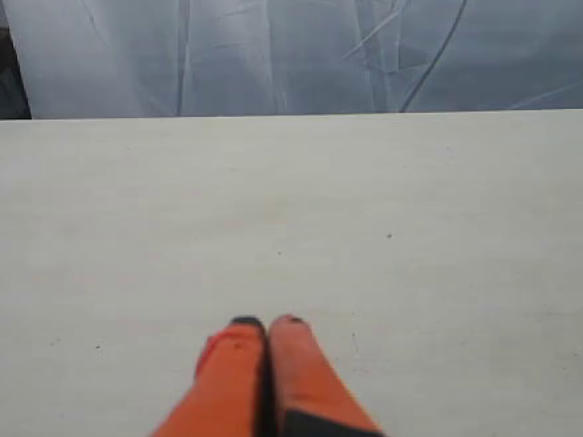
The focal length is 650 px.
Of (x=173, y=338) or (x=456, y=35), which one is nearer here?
(x=173, y=338)

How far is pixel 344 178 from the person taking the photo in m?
0.574

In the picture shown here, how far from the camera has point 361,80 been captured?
815 millimetres

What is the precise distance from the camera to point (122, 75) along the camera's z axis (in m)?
0.796

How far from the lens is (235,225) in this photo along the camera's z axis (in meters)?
0.513

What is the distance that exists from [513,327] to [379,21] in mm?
472

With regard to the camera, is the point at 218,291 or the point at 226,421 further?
the point at 218,291

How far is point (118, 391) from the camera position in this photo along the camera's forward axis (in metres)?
0.370

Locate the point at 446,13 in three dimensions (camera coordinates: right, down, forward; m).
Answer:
(0.182, -0.241, 0.770)

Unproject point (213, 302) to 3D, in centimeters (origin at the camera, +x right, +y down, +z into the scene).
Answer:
(-5.2, 5.5, 43.4)

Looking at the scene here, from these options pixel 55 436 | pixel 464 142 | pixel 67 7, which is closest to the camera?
pixel 55 436

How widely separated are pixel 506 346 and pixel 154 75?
55.9 centimetres

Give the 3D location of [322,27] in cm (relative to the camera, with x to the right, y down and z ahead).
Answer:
(3.7, -23.0, 77.9)

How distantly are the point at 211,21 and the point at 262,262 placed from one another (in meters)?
0.410

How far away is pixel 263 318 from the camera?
42.0 centimetres

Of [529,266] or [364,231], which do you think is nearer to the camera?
[529,266]

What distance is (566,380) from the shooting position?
0.375m

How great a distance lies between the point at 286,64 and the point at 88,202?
353mm

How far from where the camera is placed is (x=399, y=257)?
475mm

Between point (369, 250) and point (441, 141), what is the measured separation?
0.200 meters

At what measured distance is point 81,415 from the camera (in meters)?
0.356

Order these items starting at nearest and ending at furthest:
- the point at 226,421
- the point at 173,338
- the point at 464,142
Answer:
the point at 226,421
the point at 173,338
the point at 464,142

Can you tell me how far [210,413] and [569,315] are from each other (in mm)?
386
